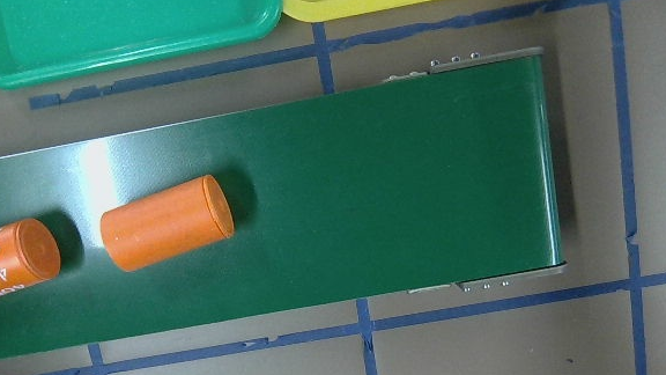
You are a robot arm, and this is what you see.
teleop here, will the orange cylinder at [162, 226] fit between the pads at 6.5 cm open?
Yes.
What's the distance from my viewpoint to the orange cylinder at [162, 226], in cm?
Around 36.7 cm.
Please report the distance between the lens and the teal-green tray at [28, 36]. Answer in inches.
Around 17.3 in.
